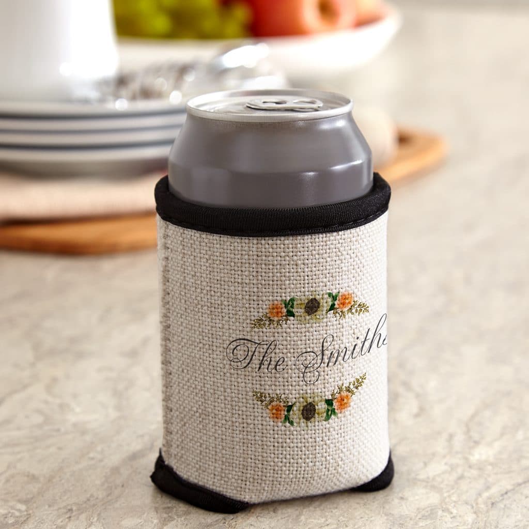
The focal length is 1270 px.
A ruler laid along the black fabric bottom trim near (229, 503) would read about 8.2 centimeters.
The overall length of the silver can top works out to 5.4 centimeters.
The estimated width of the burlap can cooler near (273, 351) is 7.5 centimeters.
